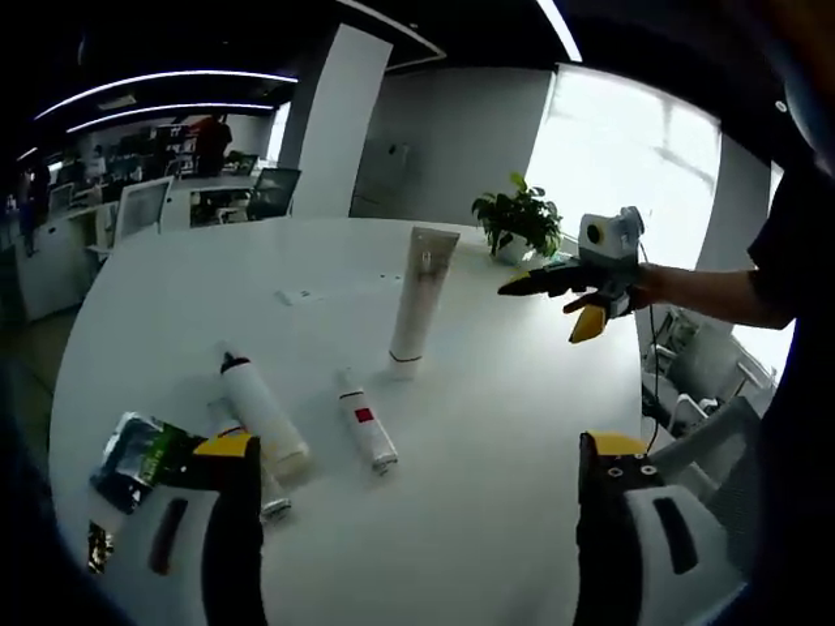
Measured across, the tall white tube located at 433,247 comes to 0.04 m.
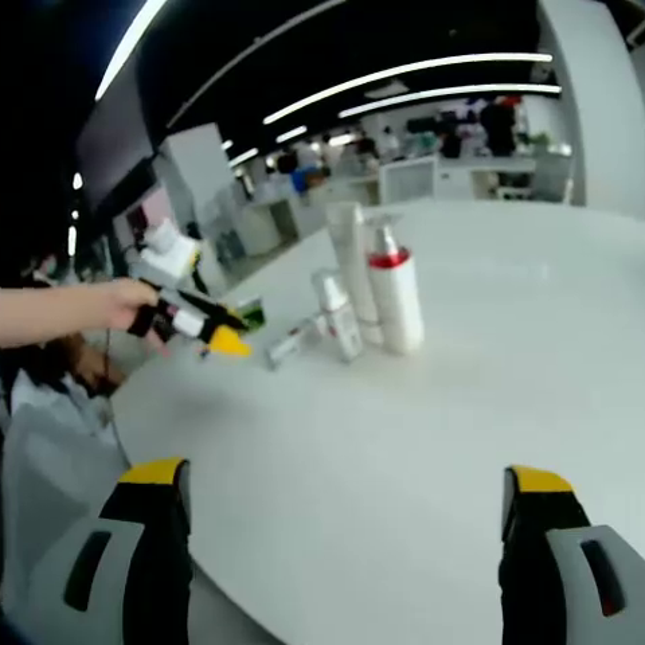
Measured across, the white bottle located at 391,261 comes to 0.05 m.
